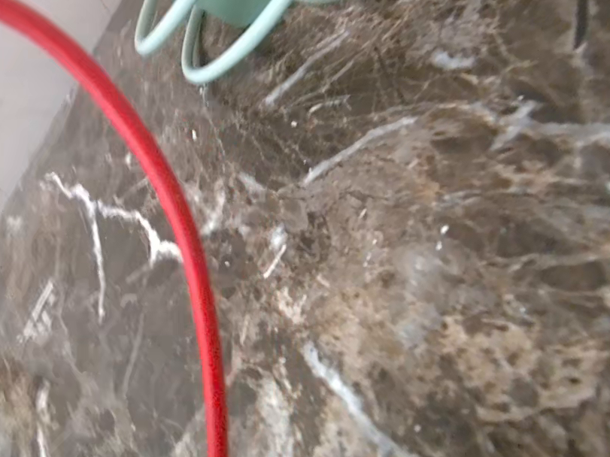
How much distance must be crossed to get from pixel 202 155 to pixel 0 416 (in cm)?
19.5

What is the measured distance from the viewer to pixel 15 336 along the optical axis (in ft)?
1.010

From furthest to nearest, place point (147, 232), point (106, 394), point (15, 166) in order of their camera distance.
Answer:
point (15, 166) > point (147, 232) > point (106, 394)

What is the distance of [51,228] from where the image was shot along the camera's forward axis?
13.48 inches

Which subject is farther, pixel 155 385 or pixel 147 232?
pixel 147 232

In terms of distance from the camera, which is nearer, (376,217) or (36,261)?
(376,217)

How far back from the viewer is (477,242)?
12.7 cm

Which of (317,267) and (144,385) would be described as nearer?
(317,267)

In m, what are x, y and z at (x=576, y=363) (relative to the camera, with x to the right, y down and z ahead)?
(0.049, 0.024, 0.104)

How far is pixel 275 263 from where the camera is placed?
0.556 feet

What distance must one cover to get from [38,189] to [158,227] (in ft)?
0.784

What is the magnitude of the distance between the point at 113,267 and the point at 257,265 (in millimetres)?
111

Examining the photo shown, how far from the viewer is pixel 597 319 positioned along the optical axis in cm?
10.5

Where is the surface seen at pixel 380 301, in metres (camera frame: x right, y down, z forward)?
(0.018, 0.018, 0.137)

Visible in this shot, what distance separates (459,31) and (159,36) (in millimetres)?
111

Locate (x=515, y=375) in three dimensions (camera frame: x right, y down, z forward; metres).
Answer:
(0.041, 0.027, 0.110)

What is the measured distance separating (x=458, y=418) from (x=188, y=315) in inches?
4.27

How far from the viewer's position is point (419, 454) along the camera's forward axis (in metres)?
0.115

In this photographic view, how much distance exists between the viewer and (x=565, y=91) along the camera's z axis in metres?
0.128

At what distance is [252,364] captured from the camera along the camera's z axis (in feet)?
0.516

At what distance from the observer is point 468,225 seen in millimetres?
130

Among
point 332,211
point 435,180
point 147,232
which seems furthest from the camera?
point 147,232

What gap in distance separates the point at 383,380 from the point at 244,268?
0.069 m
